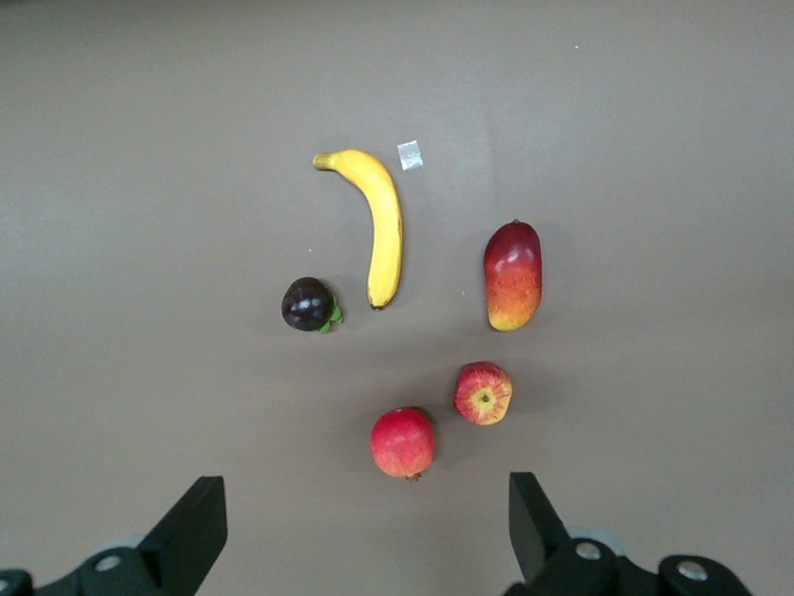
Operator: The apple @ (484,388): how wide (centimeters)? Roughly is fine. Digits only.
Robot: 6
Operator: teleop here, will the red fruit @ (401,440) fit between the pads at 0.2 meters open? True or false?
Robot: True
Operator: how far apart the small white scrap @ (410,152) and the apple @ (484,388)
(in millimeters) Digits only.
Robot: 280
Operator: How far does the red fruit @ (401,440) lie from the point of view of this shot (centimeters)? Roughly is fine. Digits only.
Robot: 54
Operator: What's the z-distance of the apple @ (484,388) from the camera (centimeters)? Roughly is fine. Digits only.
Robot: 53
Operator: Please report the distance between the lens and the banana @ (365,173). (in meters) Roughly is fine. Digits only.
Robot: 0.53
